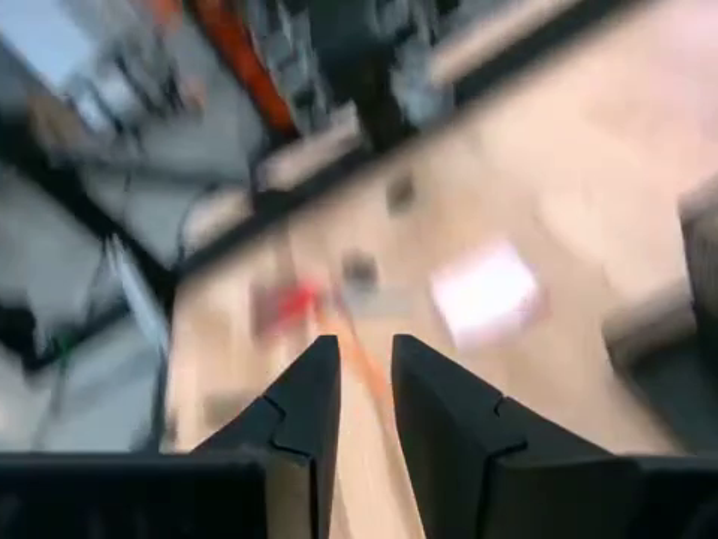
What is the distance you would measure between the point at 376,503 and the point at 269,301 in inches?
10.16

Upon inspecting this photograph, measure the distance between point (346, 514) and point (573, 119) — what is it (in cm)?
41.0

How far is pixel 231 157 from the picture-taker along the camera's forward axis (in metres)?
3.15

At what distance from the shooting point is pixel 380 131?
0.59 m

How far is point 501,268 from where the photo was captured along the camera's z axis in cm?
40.6

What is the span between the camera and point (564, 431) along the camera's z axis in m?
0.07

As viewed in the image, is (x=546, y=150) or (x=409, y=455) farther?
(x=546, y=150)

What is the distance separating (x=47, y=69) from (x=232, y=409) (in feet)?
16.79

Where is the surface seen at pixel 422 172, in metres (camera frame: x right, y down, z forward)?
(0.070, -0.108, 0.551)

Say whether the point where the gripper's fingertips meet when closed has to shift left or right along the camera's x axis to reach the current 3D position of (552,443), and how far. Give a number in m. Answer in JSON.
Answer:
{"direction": "right", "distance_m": 0.023}

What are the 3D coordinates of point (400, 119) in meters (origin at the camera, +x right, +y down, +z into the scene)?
(0.047, -0.178, 0.581)

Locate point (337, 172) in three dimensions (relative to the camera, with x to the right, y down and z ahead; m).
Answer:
(-0.028, -0.120, 0.605)

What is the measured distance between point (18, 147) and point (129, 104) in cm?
445.5

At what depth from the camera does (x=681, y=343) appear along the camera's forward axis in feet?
0.99

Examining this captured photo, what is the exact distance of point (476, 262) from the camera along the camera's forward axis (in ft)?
1.39

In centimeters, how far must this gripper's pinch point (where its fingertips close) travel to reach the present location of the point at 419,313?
31.4

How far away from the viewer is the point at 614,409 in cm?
29.7

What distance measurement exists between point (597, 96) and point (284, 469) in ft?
1.78

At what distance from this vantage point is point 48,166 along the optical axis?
1.655 ft

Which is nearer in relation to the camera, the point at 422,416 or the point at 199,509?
the point at 199,509

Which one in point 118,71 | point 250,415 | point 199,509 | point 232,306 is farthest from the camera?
point 118,71

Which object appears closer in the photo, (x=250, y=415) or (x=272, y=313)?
(x=250, y=415)

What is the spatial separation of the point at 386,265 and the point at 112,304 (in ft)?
1.43

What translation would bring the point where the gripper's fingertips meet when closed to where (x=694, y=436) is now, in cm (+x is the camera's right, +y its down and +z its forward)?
(17.5, 6.8, 15.9)

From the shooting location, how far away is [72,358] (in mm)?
670

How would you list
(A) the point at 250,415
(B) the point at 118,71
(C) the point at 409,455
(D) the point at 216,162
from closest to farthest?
1. (A) the point at 250,415
2. (C) the point at 409,455
3. (D) the point at 216,162
4. (B) the point at 118,71

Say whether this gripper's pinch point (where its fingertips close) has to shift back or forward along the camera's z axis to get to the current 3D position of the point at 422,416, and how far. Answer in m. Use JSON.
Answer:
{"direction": "back", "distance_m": 0.025}
